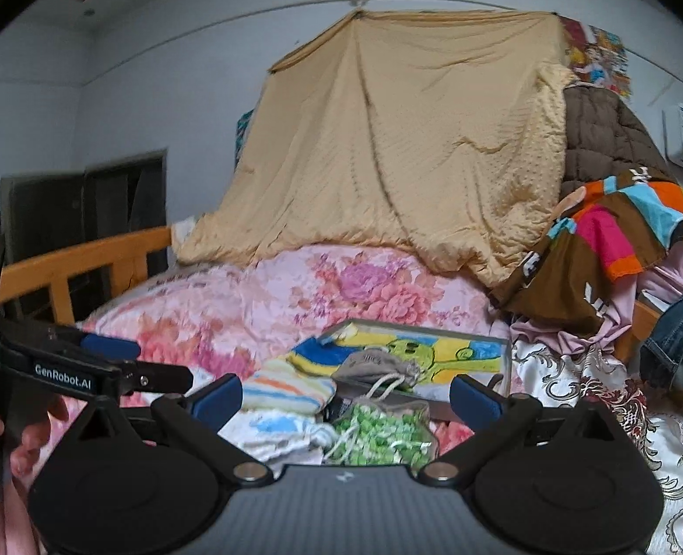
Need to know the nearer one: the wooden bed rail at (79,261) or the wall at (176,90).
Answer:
wooden bed rail
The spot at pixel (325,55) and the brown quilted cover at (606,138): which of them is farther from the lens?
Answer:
spot at pixel (325,55)
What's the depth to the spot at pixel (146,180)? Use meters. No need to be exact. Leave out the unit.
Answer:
1.60
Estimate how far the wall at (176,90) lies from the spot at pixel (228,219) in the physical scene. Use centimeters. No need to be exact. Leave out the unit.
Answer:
104
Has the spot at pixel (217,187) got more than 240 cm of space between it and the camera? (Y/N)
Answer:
N
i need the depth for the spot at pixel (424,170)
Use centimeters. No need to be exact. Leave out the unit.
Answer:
99
